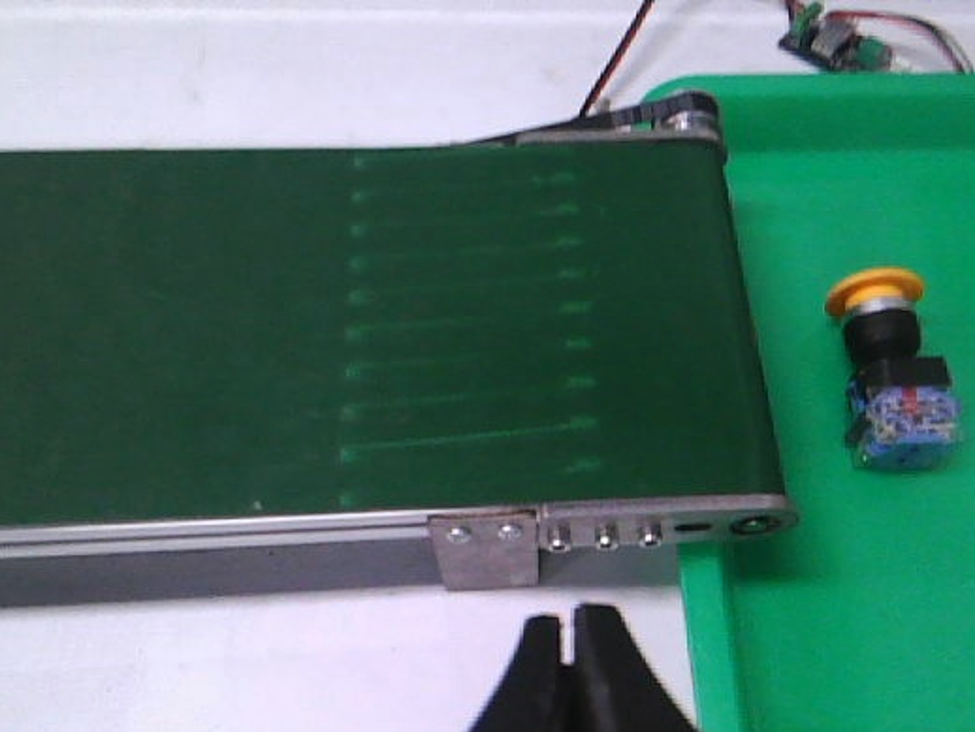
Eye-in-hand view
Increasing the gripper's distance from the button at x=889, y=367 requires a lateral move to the left.
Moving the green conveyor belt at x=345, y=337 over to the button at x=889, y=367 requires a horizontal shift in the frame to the right.
